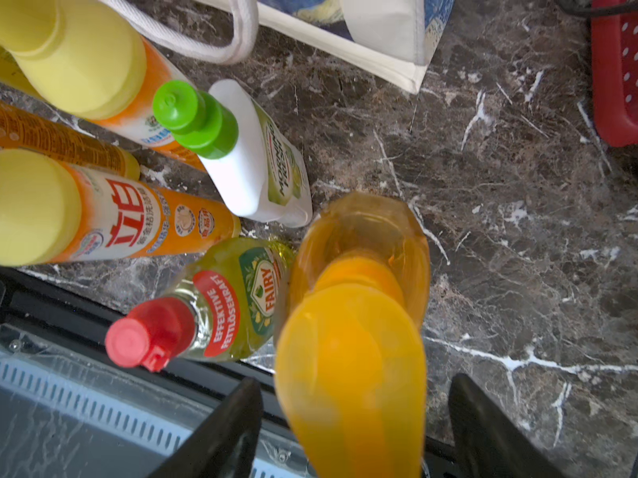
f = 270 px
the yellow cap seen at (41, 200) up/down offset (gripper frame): 1.8 inches up
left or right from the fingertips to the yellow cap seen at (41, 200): Left
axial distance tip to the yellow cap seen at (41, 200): 2.2 inches
